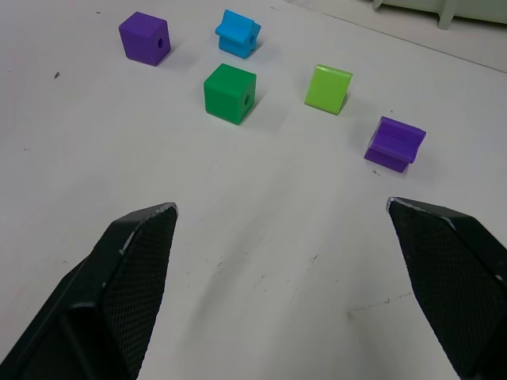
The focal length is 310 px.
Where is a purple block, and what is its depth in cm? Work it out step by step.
Position in the image: (397, 140)
Edges: (373, 135), (416, 153)
Span in pixels = √((416 − 373)² + (153 − 135)²) = 47 px
Actual span ≈ 3.2 cm
Depth = focal length × actual span ÷ span in pixels = 310 × 3.2 ÷ 47 = 21.1 cm
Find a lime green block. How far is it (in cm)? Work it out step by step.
Position in the image: (329, 83)
Edges: (321, 108), (334, 69)
Span in pixels = √((334 − 321)² + (108 − 69)²) = 41 px
Actual span ≈ 3.4 cm
Depth = focal length × actual span ÷ span in pixels = 310 × 3.4 ÷ 41 = 25.7 cm
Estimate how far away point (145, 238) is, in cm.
7.4
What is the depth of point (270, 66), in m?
0.302
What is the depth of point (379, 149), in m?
0.220
